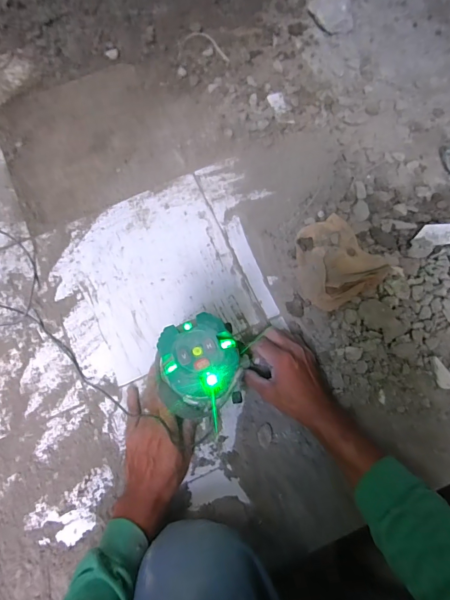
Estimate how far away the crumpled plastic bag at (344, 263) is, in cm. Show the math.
Endpoints: (301, 228), (368, 291)
True span ≈ 13.9 cm
Span in pixels = √((368 − 301)² + (291 − 228)²) = 92 px
Focal length ≈ 350 px
Distance = focal length × true span / span in pixels = 350 × 13.9 / 92 = 52.9 cm
